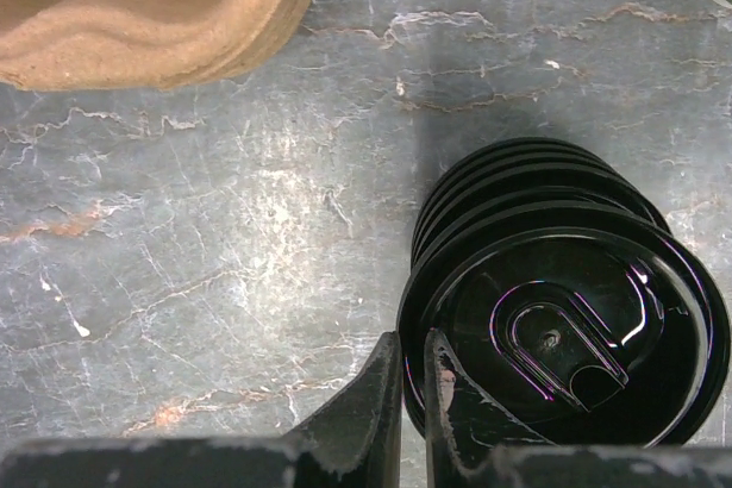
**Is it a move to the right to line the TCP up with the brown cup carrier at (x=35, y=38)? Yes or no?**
No.

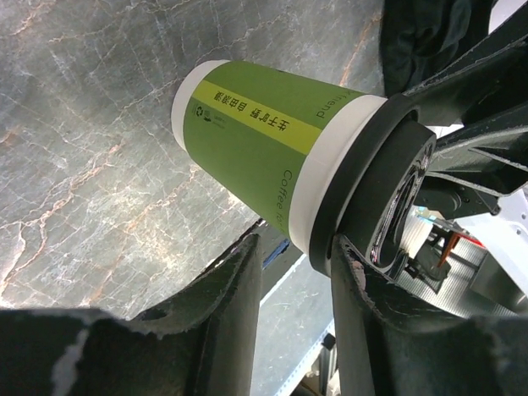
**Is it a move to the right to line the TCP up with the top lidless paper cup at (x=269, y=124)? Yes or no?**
No.

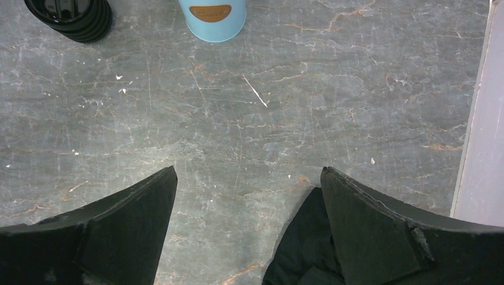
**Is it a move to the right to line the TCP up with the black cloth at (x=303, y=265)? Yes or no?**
Yes.

